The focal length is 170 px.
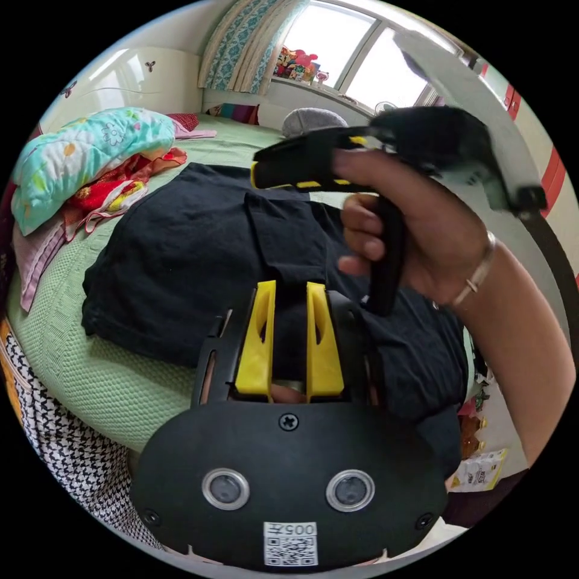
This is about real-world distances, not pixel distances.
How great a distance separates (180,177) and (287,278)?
311 mm

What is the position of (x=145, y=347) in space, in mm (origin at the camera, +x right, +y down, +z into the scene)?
(-154, 55, 132)

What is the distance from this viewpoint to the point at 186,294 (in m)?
0.17

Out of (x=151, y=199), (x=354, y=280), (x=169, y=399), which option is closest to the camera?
(x=169, y=399)

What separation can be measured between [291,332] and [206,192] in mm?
280

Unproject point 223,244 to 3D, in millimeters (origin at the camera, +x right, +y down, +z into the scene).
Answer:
(-90, -66, 208)

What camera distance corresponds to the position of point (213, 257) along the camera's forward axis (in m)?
0.20

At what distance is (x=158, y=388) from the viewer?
0.447ft

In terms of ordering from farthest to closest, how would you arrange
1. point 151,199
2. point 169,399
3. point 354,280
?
1. point 354,280
2. point 151,199
3. point 169,399

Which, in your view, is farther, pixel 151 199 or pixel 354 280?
pixel 354 280

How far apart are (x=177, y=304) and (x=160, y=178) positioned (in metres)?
0.39

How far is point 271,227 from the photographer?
251 millimetres

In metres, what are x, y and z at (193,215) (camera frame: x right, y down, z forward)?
(-0.143, -0.115, 0.207)

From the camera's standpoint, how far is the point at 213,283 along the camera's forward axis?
0.19 metres

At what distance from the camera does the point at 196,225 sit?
20.1cm

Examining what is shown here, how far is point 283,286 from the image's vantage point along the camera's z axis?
0.692 ft

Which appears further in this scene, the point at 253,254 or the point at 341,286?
the point at 341,286

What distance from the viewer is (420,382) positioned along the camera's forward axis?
0.24 meters

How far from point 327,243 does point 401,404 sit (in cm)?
32.1

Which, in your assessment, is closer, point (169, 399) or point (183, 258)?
point (169, 399)

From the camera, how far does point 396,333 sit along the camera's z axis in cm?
28.2

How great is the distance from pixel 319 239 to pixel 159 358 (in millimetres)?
288

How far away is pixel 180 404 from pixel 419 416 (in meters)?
0.39
